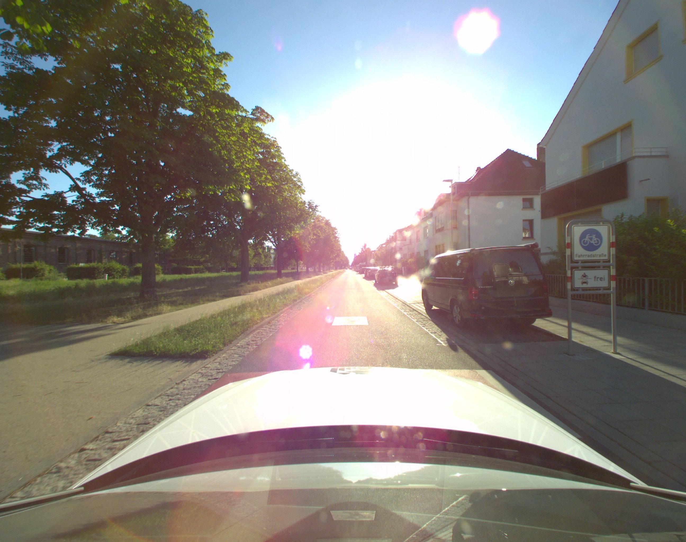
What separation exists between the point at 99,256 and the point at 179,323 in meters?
57.7

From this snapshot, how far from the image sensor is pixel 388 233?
44.1m

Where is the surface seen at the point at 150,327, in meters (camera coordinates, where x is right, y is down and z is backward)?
(-5.14, 1.49, -6.70)

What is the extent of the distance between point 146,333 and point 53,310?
5.32 metres

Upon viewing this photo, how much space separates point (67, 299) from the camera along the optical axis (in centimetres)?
1173

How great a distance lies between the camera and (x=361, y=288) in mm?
19539

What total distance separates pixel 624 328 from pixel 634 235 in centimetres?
249

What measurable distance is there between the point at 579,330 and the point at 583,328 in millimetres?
361

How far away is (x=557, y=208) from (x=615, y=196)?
2.40m

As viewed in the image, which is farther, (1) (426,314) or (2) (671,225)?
(1) (426,314)

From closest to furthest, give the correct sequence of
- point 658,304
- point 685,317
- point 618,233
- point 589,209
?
point 685,317 < point 658,304 < point 618,233 < point 589,209

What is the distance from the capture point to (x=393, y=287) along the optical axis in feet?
64.4

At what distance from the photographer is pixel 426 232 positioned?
33.6m

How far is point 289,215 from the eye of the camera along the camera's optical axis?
1849cm

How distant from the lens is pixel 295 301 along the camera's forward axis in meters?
11.9

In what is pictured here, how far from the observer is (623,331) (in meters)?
5.47

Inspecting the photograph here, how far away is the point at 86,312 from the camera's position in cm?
800

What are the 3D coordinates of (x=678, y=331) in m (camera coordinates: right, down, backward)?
(6.75, 1.25, -5.24)

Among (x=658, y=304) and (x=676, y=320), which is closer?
(x=676, y=320)

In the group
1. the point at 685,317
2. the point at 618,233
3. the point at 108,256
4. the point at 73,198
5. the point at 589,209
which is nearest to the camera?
the point at 685,317

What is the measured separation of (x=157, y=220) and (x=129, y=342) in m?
7.76

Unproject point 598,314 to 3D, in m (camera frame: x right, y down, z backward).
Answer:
(6.95, 1.22, -7.11)

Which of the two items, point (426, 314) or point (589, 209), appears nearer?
point (426, 314)
